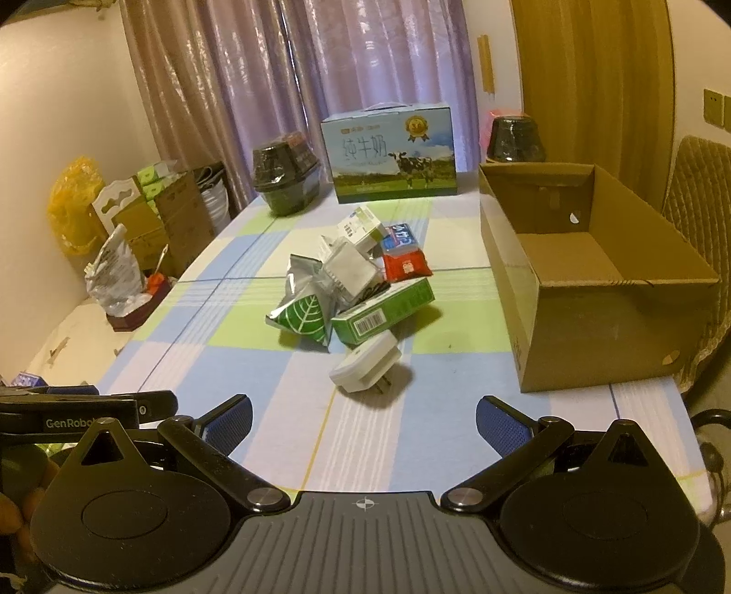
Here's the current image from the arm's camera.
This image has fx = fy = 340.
Depth-wise, the spot at (133, 263) exceeds the spot at (395, 263) by 0.63 m.
Looking through the camera, the spot at (129, 213) is about 1.12 m away.
In camera coordinates, the spot at (344, 103) has a depth of 1.40 m.
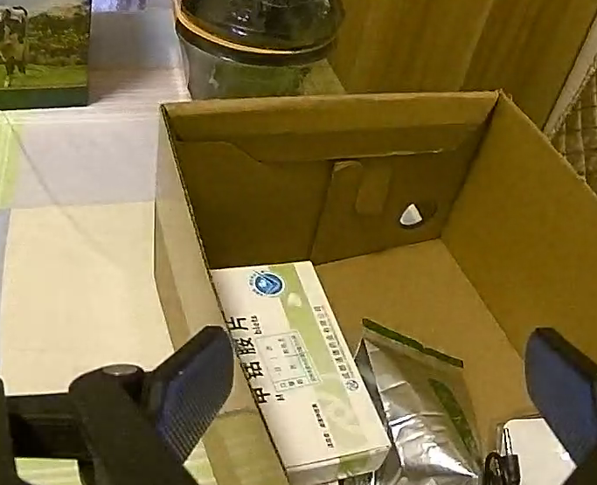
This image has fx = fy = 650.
Depth-wise, the spot at (567, 110) exceeds the spot at (192, 194) by 0.46 m.
Looking through the camera, the spot at (52, 446) is about 0.09 m away.
In camera coordinates, the spot at (32, 336) has a depth of 0.35 m.
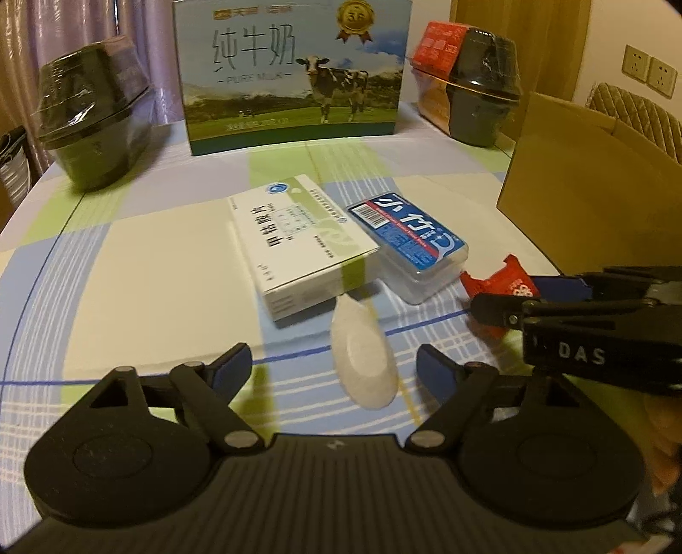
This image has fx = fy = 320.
Depth-wise, the spot at (252, 38) exceeds the spot at (356, 273) by 0.08 m.
Looking through the camera, the spot at (544, 201) is about 0.23 m away.
In camera coordinates, the spot at (585, 353) has a depth of 0.08 m.
